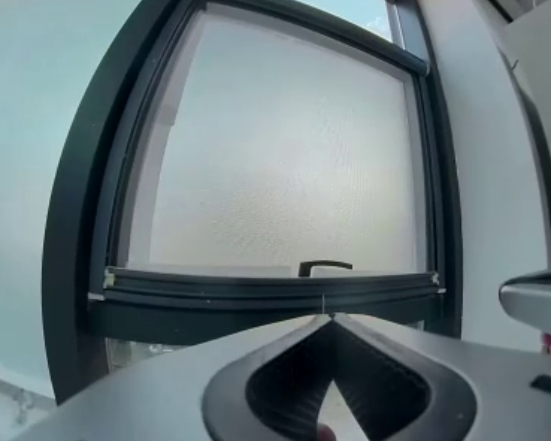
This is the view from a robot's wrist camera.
<question>From the bar at (x=268, y=283), how far is the surface at (x=259, y=269)?</question>
<answer>7.3 centimeters</answer>
<question>The surface at (x=256, y=241) and the surface at (x=217, y=205): distance?</question>
<answer>11.9 centimeters</answer>
<question>what's the gap in depth from the bar at (x=268, y=283) to the surface at (x=436, y=245)</question>
<answer>9.8 centimeters</answer>
<question>Range to the surface at (x=194, y=42)?</question>
<answer>51.6 centimeters</answer>
<question>Is the gap between the camera and the surface at (x=217, y=205) smaller than 30 centimeters? True or false?</question>
<answer>false</answer>
<question>How far from the camera would you say the surface at (x=276, y=180) is?</question>
<answer>55.1 centimeters</answer>
<question>How far from the surface at (x=276, y=180) is the surface at (x=194, y=42)?</question>
<answer>44.3 centimeters</answer>
